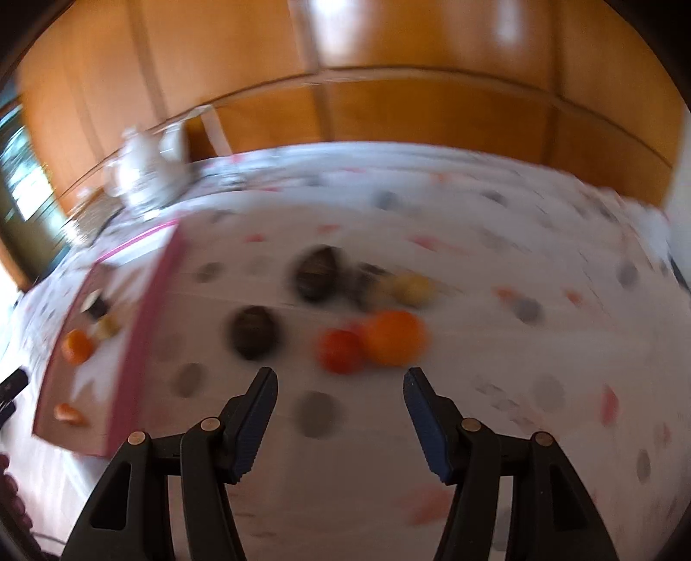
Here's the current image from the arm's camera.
- Can you tell how far point (330, 115) is from the camera? Measure in mm.
- 367 mm.
- Find the depth of point (363, 517). Measure in mm.
- 108 mm.
- I want to know how far point (165, 412) is from point (156, 206). Measure in mm.
- 420 mm.
- What's the z-distance of point (121, 378) from the camera? Measure in mm.
- 146 mm.
- What's the range from the camera to point (156, 206)? Measure in mm.
- 398 mm.
- How far off is point (440, 215) from whoever took this picture? Measure in mm.
- 276 mm.
- the depth at point (514, 439)? Measure in mm.
- 67 mm.
